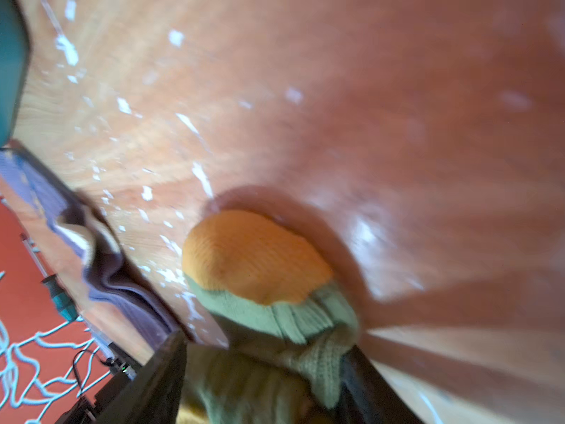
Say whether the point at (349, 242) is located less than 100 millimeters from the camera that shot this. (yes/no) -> yes
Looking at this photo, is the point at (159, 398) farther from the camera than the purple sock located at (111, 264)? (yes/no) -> no
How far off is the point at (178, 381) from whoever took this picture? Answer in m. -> about 0.082 meters
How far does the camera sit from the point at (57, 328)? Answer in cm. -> about 52.1 centimeters
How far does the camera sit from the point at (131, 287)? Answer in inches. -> about 7.1 inches
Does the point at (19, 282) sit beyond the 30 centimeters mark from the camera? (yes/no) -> yes
